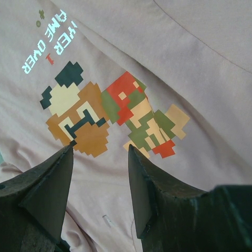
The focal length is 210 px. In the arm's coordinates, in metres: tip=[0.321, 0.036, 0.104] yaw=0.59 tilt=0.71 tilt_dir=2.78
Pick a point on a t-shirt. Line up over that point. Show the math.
T-shirt: at (208, 63)
Going straight down, the gripper lands at: (140, 118)
Offset right in the picture ≈ 0.060 m
Offset up in the picture ≈ 0.059 m
Picture right, in the arm's axes = (cos(yaw), sin(yaw)) = (cos(0.59), sin(0.59)) = (0.831, 0.556)
Picture up, in the arm's axes = (-sin(yaw), cos(yaw)) = (-0.556, 0.831)
Move = offset right × picture right + offset up × picture up = 0.060 × (0.831, 0.556) + 0.059 × (-0.556, 0.831) = (0.017, 0.082) m
Target = tip + move = (0.321, 0.036) + (0.017, 0.082) = (0.338, 0.118) m
Distance to move = √(0.017² + 0.082²) = 0.084 m
Lined up to begin with (within 0.02 m)? 0.084 ≥ 0.02, so no
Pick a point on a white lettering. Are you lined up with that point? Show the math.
White lettering: at (59, 51)
Going straight down, the gripper lands at: (140, 118)
Offset right in the picture ≈ -0.104 m
Offset up in the picture ≈ 0.072 m
Picture right, in the arm's axes = (cos(yaw), sin(yaw)) = (cos(0.59), sin(0.59)) = (0.831, 0.556)
Picture up, in the arm's axes = (-sin(yaw), cos(yaw)) = (-0.556, 0.831)
Move = offset right × picture right + offset up × picture up = -0.104 × (0.831, 0.556) + 0.072 × (-0.556, 0.831) = (-0.126, 0.002) m
Target = tip + move = (0.321, 0.036) + (-0.126, 0.002) = (0.195, 0.038) m
Distance to move = √((-0.126)² + 0.002²) = 0.126 m
Lined up (within 0.02 m)? 0.126 ≥ 0.02, so no
